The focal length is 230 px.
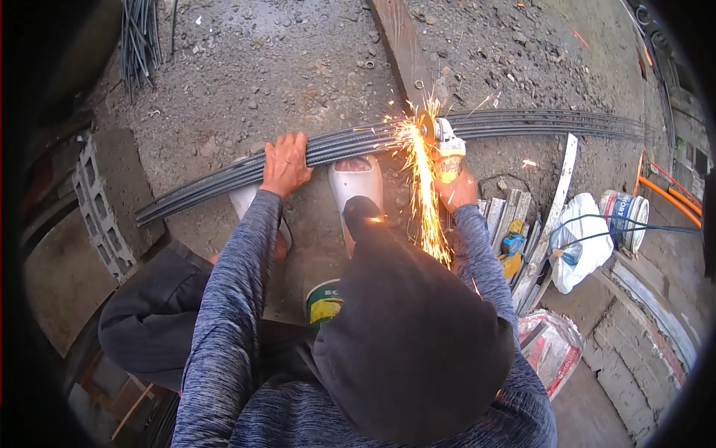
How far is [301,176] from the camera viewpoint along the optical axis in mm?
452

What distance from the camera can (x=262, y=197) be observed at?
38.6cm

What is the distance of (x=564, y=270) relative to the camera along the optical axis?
1.850 feet

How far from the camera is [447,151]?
43.6 cm

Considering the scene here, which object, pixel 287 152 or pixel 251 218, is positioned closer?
pixel 251 218

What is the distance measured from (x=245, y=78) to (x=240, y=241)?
416mm

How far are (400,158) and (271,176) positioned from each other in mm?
312

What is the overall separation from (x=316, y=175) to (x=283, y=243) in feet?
0.629

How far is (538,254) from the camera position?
642 mm

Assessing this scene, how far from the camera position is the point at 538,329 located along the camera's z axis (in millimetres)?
630

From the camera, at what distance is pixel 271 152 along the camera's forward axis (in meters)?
0.419

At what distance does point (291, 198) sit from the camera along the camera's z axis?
1.875ft

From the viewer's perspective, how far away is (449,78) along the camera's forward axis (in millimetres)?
501

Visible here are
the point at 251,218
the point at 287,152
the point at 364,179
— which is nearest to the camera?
the point at 251,218

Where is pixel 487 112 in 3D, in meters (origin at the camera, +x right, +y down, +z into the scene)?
(0.344, -0.330, 0.552)

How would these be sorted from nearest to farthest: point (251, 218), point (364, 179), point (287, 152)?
point (251, 218)
point (287, 152)
point (364, 179)

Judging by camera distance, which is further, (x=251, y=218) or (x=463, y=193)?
(x=463, y=193)

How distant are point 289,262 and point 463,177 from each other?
1.688ft

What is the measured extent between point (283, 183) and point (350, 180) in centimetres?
15.3

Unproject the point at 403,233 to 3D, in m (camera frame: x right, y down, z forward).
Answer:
(0.094, 0.024, 0.652)

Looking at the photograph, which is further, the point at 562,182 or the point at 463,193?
the point at 562,182

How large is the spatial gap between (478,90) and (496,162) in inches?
9.12

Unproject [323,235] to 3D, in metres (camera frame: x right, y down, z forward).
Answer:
(-0.128, 0.029, 0.619)
